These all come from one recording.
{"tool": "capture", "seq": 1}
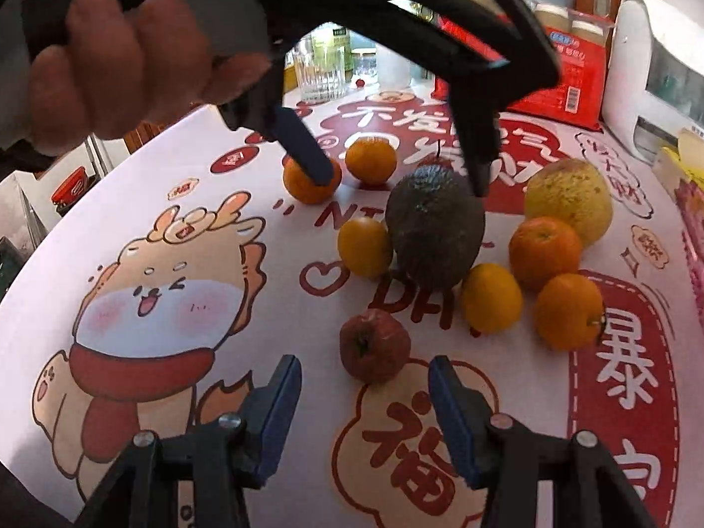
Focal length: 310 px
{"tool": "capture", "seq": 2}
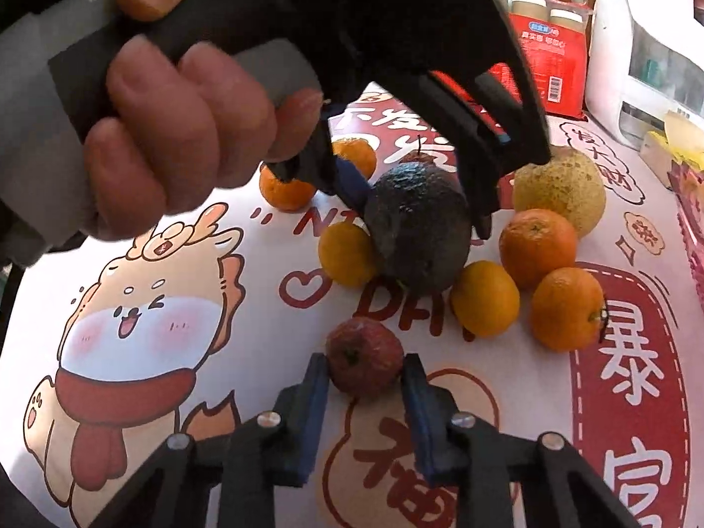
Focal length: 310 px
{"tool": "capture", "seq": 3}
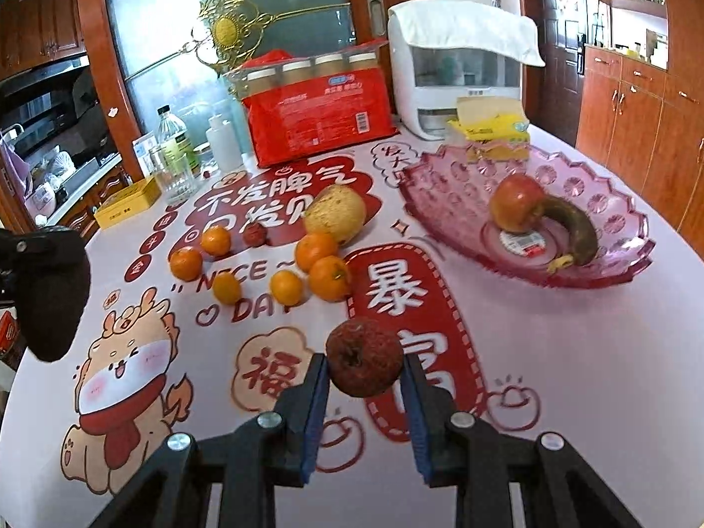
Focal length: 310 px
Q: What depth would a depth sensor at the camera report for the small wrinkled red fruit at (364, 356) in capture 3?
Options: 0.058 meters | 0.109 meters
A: 0.109 meters
